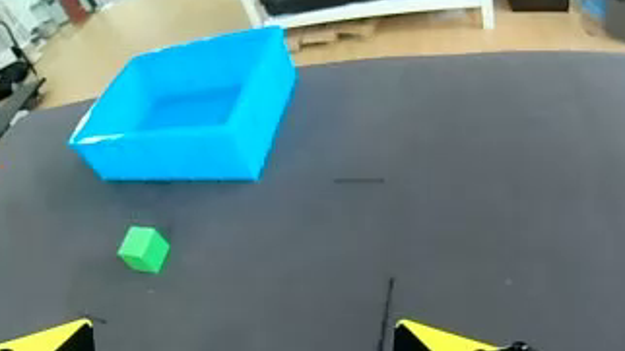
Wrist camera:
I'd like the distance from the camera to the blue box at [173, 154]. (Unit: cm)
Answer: ~39 centimetres
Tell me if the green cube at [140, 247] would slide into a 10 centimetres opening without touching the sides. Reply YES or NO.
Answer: YES
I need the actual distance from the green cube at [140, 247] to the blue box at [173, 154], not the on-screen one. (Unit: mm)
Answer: ~98 millimetres
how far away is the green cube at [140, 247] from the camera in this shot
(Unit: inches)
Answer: ~14 inches
